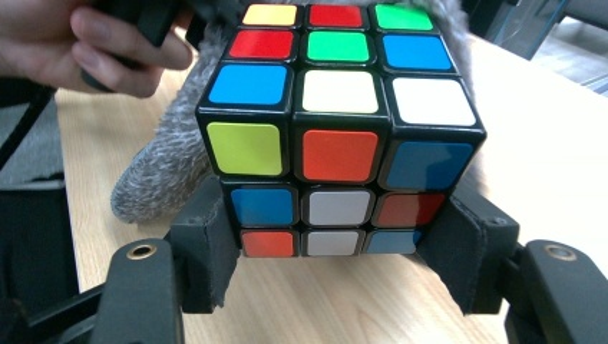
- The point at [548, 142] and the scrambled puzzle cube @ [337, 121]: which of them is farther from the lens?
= point at [548, 142]
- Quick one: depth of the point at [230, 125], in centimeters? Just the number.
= 6.5
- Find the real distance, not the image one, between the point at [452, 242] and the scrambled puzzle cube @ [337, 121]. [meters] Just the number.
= 0.045
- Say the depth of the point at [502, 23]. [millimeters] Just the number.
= 1286
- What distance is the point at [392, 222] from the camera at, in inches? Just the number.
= 3.4
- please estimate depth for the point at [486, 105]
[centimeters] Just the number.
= 36.0
